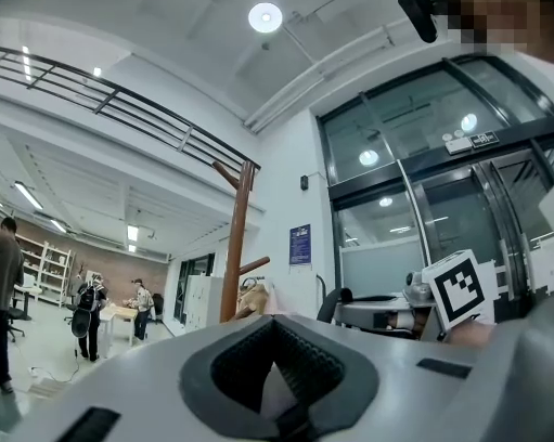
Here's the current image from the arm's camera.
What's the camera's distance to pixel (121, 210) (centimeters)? approx. 225.4 cm
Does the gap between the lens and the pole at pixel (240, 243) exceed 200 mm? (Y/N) Y
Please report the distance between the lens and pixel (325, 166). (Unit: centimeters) approx. 240.9 cm
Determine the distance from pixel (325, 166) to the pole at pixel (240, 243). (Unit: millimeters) approx. 2378 mm
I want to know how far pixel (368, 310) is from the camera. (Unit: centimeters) approx. 16.9 cm
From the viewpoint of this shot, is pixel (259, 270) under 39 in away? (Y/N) N
